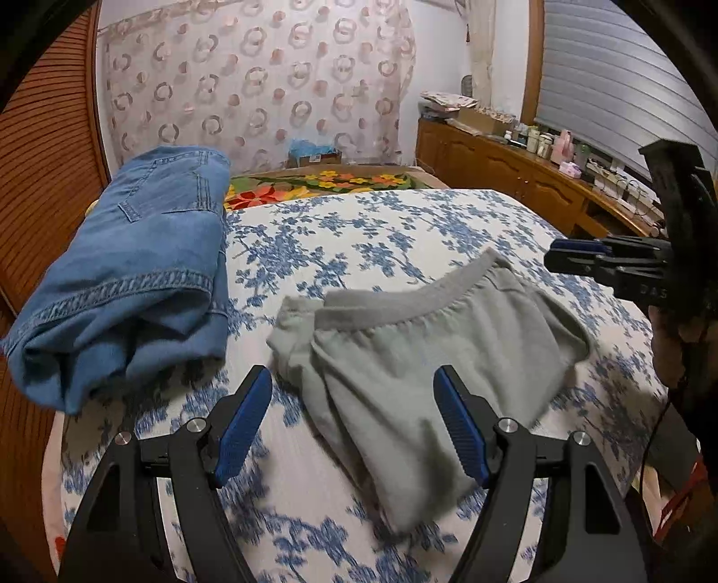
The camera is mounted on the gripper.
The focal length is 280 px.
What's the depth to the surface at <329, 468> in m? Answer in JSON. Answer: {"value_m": 0.13}
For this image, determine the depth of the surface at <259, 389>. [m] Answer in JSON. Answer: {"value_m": 0.10}
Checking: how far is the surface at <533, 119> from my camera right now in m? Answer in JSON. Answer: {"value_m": 1.28}
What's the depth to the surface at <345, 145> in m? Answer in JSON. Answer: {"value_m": 1.78}
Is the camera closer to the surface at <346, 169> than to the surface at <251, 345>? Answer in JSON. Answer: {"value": false}
